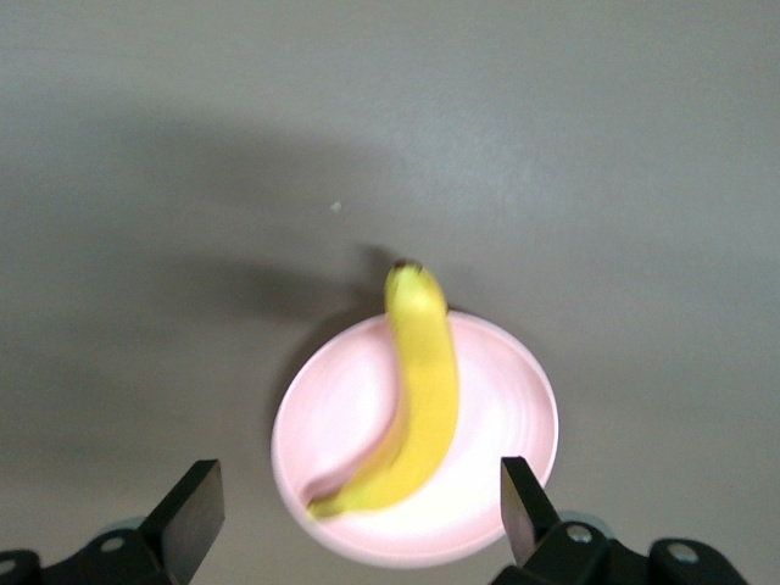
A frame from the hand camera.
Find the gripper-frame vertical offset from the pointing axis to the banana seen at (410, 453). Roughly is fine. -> It's 5 cm down in the gripper's frame.
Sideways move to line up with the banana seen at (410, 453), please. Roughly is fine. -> My estimate is 2 cm right.
